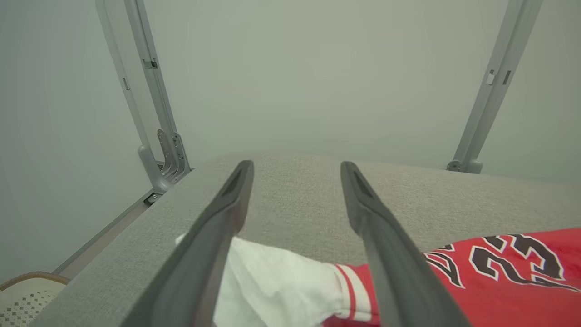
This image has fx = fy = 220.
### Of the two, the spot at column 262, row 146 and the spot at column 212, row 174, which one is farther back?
The spot at column 262, row 146

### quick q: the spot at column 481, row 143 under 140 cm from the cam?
Yep

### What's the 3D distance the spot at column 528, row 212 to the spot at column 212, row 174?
47.3 cm

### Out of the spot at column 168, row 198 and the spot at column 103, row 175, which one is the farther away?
The spot at column 103, row 175

